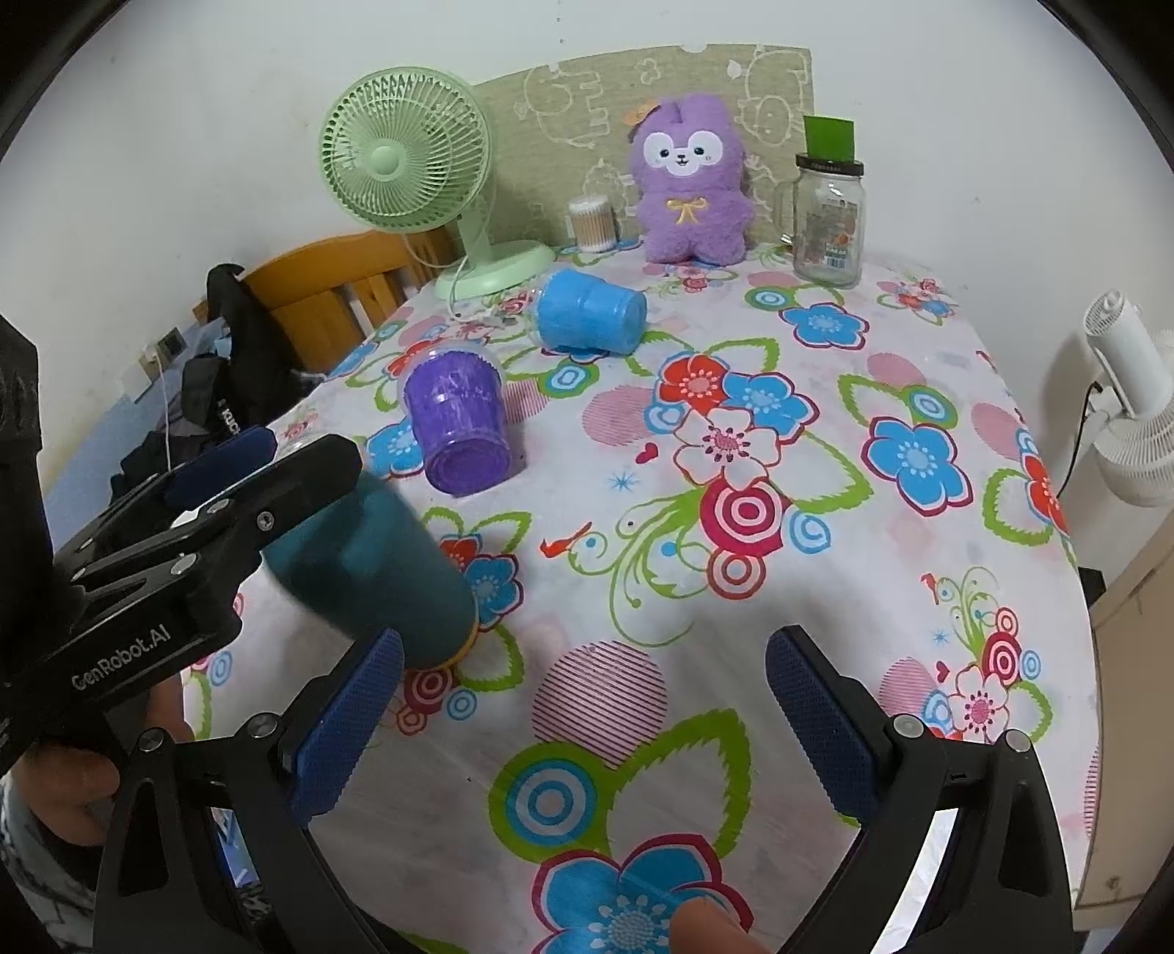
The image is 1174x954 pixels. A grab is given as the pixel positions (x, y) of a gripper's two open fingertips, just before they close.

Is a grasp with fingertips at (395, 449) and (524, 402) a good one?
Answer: Yes

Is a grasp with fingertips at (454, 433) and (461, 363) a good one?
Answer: No

